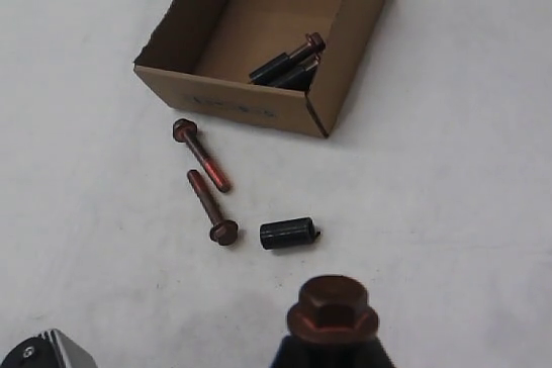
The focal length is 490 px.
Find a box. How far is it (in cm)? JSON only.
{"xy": [200, 55], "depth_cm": 42.5}
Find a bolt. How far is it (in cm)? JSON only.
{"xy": [185, 130], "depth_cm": 38.8}
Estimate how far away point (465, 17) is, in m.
0.369
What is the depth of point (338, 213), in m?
0.339
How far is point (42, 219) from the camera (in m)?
0.413
